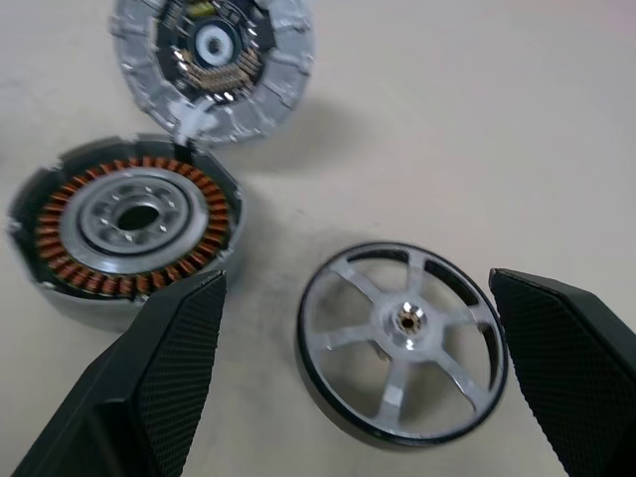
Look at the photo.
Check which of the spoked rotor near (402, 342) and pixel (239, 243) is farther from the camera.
pixel (239, 243)
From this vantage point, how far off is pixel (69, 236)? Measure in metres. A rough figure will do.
~0.16 m
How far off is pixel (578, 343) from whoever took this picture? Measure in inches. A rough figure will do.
~3 in
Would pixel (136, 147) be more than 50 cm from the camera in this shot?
no
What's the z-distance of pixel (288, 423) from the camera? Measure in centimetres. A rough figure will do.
~15 cm
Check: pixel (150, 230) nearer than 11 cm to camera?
no
